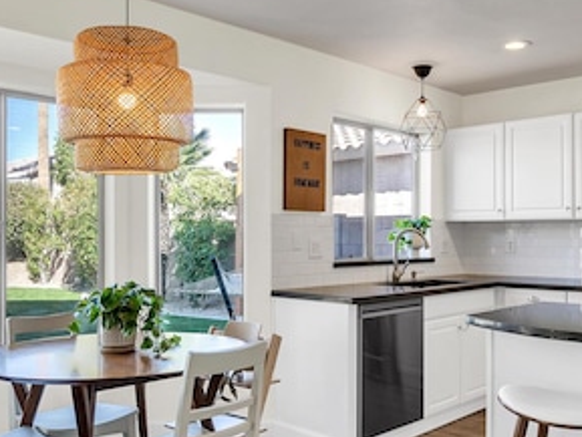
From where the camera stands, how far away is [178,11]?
3742 mm

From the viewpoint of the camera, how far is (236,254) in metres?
4.34

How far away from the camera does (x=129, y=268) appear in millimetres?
4061

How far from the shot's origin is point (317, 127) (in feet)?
14.9

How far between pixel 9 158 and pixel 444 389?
304 centimetres

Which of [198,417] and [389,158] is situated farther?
[389,158]

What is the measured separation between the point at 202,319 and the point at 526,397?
7.77 ft

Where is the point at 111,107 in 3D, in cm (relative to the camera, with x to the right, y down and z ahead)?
(-69, -42, 261)

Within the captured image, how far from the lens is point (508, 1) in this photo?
11.6 ft

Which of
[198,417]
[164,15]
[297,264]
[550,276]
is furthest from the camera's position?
[550,276]

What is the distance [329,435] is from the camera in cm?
384

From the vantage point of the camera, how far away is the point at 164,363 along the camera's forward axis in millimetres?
2652

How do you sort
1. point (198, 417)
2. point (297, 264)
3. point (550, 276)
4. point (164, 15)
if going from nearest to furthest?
point (198, 417), point (164, 15), point (297, 264), point (550, 276)

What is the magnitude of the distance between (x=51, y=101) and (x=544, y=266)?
12.7 ft

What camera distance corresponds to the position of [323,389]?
3.91m

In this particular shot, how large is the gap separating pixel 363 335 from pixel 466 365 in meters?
1.20

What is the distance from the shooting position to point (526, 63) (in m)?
4.77

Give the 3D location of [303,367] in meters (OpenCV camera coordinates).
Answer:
(0.08, 0.91, 4.05)

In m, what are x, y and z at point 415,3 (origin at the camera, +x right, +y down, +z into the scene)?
(0.67, -1.14, 3.58)

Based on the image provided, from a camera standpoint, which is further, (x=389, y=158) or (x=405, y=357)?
(x=389, y=158)

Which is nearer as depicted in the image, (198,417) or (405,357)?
(198,417)

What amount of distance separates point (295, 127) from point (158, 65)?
1.76 meters

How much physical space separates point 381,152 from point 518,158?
106 cm
